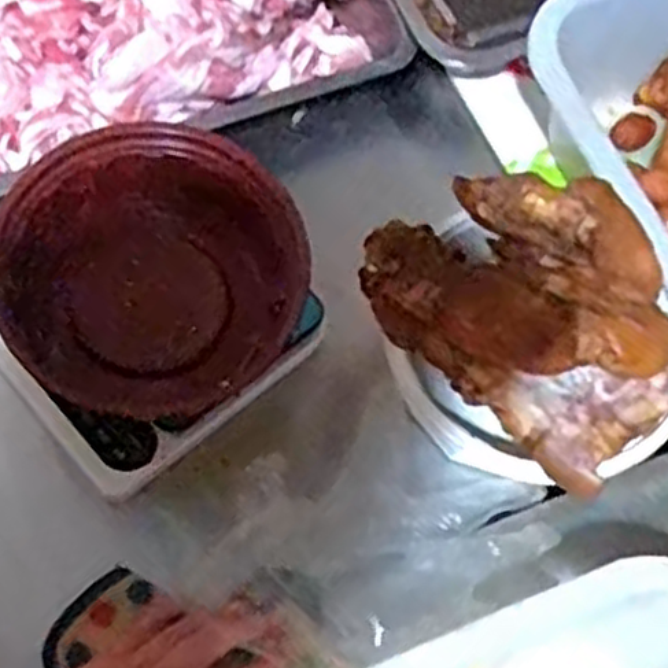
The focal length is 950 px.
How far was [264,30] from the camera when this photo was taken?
2.195 feet

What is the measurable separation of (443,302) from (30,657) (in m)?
0.32

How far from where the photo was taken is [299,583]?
0.52 metres

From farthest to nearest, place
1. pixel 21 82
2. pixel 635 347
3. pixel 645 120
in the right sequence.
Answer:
pixel 645 120 → pixel 21 82 → pixel 635 347

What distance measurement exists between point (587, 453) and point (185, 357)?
22.3 cm

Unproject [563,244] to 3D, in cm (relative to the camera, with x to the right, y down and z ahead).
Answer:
(12.0, -4.6, 52.7)

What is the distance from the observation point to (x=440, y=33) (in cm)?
67.7

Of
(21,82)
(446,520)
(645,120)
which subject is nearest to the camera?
(446,520)

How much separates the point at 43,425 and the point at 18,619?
11.8 centimetres

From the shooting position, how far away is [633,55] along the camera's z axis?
2.227ft

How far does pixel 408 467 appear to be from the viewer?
55.0cm

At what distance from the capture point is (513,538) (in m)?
0.56

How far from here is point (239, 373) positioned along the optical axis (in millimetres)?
550

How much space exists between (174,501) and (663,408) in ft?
0.92

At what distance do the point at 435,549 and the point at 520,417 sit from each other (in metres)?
0.10

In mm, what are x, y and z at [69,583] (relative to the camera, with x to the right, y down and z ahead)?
(-162, 153, 559)

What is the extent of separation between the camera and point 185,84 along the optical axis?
0.61 metres

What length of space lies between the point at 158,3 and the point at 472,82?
0.742ft

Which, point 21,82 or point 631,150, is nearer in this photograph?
point 21,82

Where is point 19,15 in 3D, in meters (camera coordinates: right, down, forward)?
(-0.207, -0.208, 0.618)

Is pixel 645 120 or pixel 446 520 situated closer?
pixel 446 520

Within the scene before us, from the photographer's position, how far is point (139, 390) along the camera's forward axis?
1.748 feet
